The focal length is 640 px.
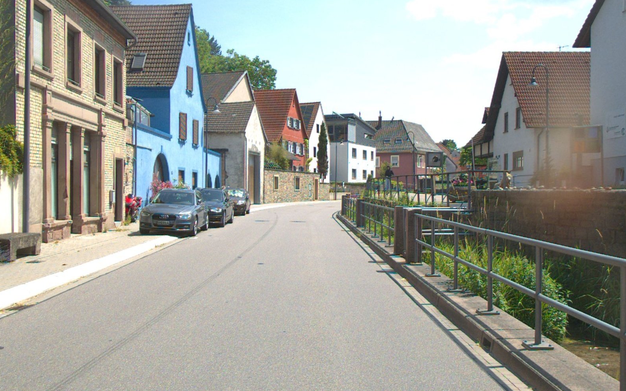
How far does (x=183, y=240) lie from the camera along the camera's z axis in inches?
769

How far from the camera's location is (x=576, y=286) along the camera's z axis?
10.8m

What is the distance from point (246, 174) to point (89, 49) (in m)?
30.3

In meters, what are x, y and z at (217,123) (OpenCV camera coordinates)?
(-7.65, -5.47, 50.91)

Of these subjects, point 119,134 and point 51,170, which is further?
point 119,134

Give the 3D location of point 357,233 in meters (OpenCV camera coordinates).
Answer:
(1.65, 1.36, 24.05)

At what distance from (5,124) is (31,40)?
226cm

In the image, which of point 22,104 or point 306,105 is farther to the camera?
point 306,105

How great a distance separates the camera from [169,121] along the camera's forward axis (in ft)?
110

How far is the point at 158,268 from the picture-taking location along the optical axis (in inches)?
501

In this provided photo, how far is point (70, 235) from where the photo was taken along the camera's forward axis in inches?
728

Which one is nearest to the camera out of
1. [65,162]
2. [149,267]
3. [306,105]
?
[149,267]

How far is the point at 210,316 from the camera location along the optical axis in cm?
824

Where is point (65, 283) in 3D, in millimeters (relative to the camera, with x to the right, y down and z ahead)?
(-4100, 1391, 10473)

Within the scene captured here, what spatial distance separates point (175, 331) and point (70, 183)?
42.2 feet

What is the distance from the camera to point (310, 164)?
73.3 m

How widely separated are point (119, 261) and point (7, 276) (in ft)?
9.74

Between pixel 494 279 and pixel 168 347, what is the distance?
13.4 ft

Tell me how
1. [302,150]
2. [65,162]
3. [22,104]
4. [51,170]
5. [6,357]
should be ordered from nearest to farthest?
[6,357] → [22,104] → [51,170] → [65,162] → [302,150]

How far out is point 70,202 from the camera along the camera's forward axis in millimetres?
18715

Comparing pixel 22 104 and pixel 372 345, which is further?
pixel 22 104

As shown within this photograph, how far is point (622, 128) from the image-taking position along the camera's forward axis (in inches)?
1128

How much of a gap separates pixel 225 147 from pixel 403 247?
36460 millimetres
